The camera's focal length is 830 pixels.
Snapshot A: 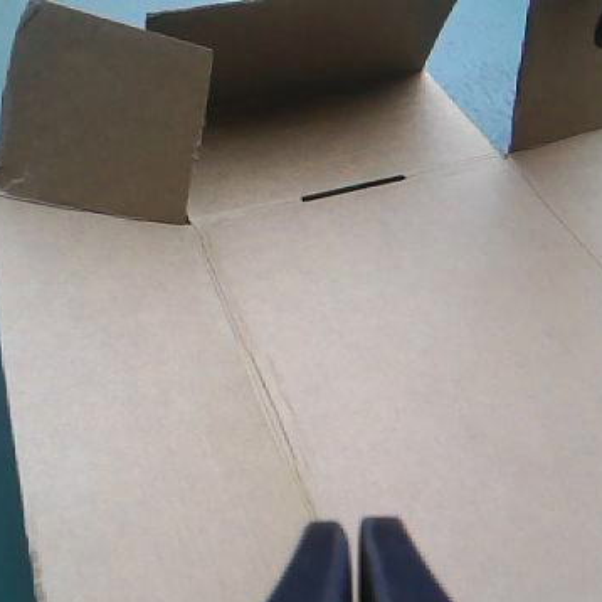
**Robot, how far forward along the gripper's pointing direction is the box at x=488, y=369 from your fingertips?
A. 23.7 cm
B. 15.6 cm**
A

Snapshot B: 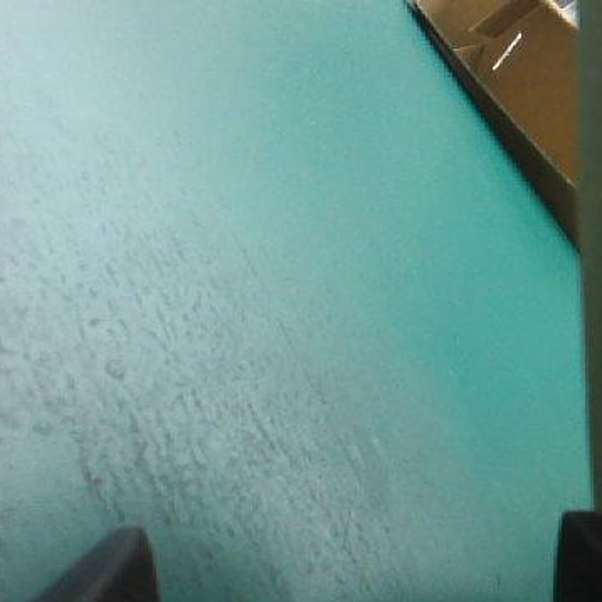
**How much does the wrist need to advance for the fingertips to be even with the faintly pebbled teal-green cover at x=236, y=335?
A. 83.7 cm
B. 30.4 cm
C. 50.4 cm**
B

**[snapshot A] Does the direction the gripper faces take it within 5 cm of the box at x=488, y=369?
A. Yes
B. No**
B

